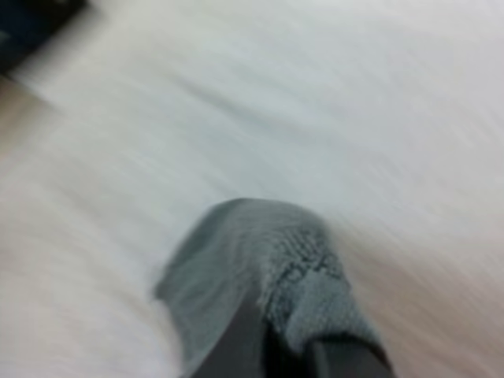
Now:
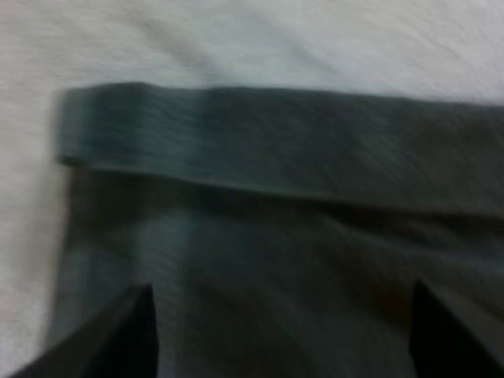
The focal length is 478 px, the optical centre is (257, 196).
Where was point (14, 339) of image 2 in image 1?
[120, 247]
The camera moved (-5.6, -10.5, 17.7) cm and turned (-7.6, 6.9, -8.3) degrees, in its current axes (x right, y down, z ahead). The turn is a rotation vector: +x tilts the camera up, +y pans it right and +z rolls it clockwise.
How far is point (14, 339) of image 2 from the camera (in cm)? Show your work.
In image 1: (120, 247)
Lens distortion: small
Without the rotation = (120, 247) rotated by (7.6, -6.9, 8.3) degrees = (54, 159)
Parallax in y = 159 - 339 = -180 px
Pixels from centre = 159 - 196 = -37 px
Depth = (focal length · move down - pixels from centre · move ahead) / parallax = (478 · (-10.5) - (-37) · 17.7) / (-180) = (-5019 - (-654.9)) / (-180) = -4364.1 / (-180) = 24.2 cm
